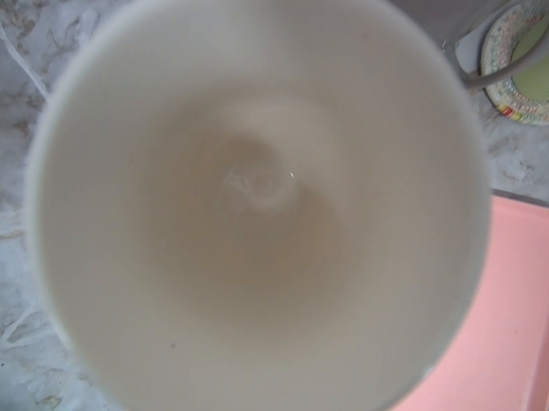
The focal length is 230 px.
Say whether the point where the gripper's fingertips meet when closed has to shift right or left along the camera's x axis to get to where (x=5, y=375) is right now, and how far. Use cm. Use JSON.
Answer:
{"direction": "left", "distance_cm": 23.6}

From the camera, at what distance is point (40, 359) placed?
0.190 metres

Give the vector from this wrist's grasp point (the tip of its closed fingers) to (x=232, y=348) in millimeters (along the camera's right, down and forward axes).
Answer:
(-5, -22, -35)

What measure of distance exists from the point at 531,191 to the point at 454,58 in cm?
14.1

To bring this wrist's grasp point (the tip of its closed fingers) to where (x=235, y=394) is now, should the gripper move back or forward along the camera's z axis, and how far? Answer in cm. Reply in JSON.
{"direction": "back", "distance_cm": 4.2}

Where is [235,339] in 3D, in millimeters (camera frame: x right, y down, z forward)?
(-10, 33, 58)

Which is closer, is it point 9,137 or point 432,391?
point 9,137

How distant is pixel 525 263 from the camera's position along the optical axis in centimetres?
23.4

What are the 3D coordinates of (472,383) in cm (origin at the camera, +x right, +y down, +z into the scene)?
(19.2, 16.2, 22.7)

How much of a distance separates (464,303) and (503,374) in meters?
0.298

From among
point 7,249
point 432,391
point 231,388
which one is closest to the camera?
point 231,388

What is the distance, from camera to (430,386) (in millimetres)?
223

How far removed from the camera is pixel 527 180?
23.8 cm

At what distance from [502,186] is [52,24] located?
43.0 centimetres

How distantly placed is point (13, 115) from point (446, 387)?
1.506 ft

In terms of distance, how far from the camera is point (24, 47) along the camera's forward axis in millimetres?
192

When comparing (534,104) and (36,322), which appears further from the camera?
(534,104)

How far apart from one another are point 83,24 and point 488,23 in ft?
1.190

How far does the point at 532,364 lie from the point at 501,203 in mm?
154

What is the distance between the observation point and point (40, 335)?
19.0 cm

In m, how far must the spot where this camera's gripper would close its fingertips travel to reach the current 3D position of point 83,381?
0.219

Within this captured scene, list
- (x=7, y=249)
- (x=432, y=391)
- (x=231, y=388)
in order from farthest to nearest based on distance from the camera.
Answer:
(x=432, y=391)
(x=7, y=249)
(x=231, y=388)

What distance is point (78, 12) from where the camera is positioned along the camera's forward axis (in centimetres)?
19.7

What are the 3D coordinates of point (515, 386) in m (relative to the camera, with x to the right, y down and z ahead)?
(0.236, 0.167, 0.231)

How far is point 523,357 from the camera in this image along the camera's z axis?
0.764 feet

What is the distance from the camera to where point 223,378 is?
0.050 m

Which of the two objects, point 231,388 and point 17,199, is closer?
point 231,388
